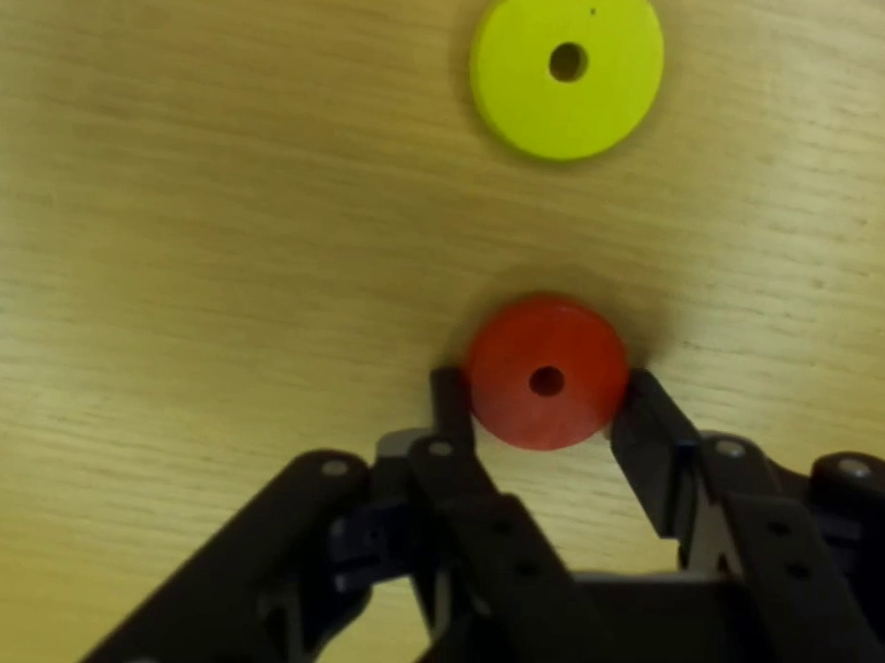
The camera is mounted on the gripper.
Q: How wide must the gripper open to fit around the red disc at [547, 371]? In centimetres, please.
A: Close to 3.5cm.
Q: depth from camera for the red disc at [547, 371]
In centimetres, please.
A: Its depth is about 16.2cm.
